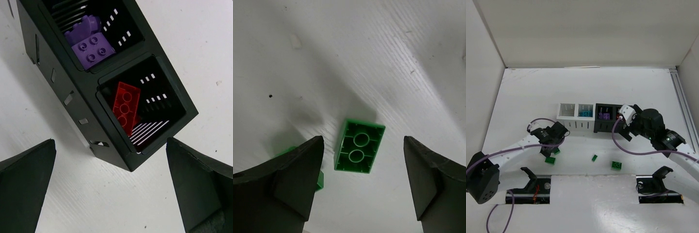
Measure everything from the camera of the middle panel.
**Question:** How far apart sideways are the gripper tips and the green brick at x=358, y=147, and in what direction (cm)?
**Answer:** About 0.3 centimetres to the left.

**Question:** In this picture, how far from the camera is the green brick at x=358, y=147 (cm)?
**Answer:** About 15.8 centimetres.

